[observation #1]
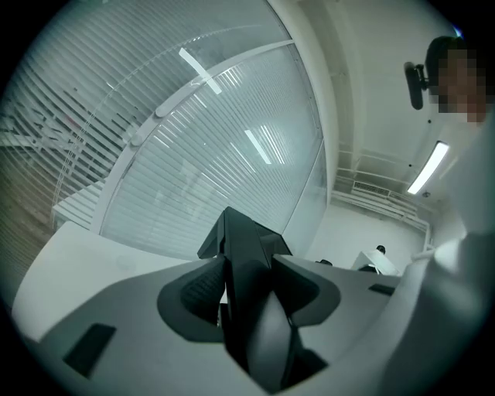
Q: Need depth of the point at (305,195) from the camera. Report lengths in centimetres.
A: 106.2 cm
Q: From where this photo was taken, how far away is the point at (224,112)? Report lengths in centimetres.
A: 35.9 cm
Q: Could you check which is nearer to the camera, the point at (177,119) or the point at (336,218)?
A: the point at (177,119)
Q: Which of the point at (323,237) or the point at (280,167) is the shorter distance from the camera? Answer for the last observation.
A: the point at (280,167)
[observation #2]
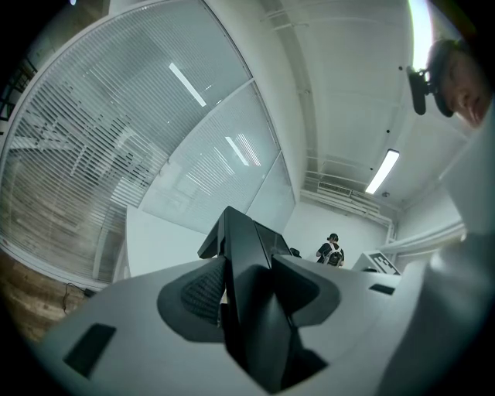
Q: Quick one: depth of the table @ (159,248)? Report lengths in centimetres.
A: 66.7 cm
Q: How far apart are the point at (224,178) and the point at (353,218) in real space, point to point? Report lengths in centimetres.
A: 361.9 cm
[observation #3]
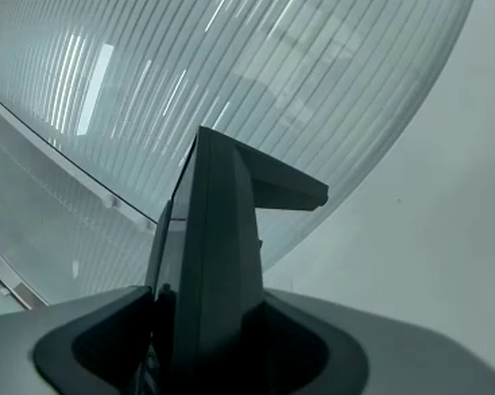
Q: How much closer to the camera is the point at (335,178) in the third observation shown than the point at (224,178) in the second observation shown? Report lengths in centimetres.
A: 67.7 cm
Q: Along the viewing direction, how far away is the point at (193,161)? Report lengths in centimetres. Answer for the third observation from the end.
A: 34.4 cm
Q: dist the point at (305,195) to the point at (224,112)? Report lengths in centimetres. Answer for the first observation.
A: 98.9 cm
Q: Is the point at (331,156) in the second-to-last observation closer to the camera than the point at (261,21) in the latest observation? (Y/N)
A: N
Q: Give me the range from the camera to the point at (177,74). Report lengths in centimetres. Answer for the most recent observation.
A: 29.3 cm
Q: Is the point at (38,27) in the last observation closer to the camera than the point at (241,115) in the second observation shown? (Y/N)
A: Y
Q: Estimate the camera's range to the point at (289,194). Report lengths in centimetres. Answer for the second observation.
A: 245.8 cm
